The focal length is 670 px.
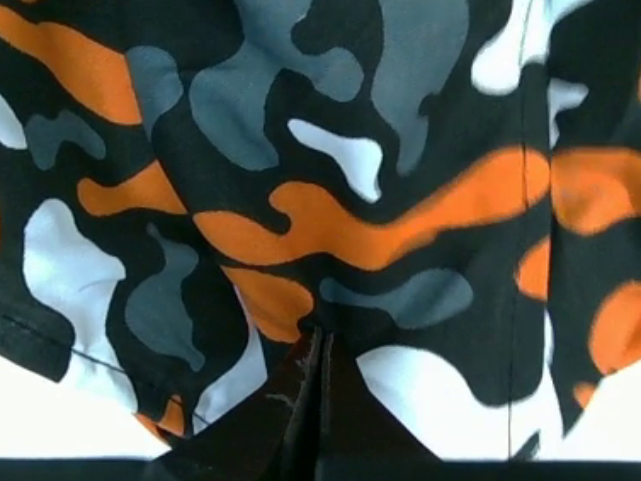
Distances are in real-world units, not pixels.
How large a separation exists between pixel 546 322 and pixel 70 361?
105 millimetres

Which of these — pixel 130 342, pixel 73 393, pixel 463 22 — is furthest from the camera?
pixel 73 393

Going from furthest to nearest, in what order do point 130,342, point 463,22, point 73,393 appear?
1. point 73,393
2. point 130,342
3. point 463,22

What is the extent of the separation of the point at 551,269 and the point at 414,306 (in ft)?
0.11

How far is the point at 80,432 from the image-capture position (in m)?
0.18

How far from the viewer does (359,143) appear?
0.13 meters

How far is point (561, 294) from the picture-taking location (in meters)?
0.15

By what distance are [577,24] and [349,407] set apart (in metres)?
0.09

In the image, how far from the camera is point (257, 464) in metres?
0.08

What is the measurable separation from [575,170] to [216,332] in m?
0.09

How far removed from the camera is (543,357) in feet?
0.47

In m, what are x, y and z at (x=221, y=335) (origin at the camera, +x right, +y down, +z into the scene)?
(-0.022, 0.022, 0.153)

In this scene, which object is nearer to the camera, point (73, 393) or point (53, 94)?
point (53, 94)

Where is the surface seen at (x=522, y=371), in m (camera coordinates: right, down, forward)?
(0.044, 0.029, 0.144)

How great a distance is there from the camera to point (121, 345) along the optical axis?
149 millimetres

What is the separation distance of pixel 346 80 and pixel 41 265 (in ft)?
0.24

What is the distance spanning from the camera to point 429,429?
145mm

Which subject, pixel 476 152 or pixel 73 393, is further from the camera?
pixel 73 393

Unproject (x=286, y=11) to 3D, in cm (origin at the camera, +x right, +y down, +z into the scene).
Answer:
(-0.6, -4.3, 12.7)

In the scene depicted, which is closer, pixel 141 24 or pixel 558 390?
pixel 141 24

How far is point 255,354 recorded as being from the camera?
153mm

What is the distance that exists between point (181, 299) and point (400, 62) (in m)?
0.07

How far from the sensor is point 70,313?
144 millimetres
